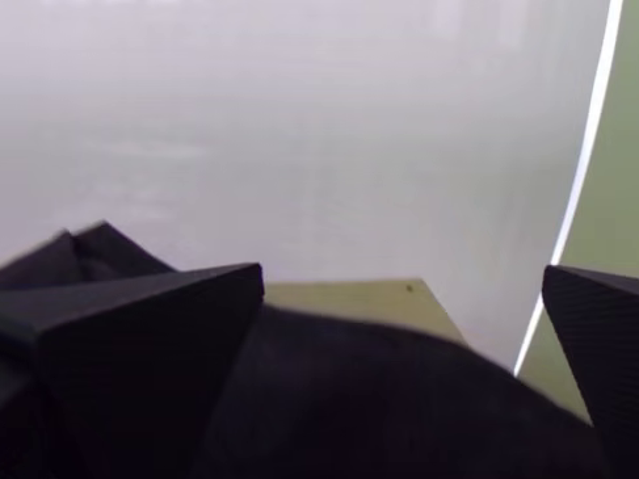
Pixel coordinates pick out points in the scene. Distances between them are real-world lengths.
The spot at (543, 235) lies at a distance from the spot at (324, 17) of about 18.1 inches.
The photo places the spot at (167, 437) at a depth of 3.0 inches.
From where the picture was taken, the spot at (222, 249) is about 21.7 inches away.
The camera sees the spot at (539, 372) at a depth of 30.7 inches.
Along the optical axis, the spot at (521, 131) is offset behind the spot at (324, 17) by 4.0 inches.
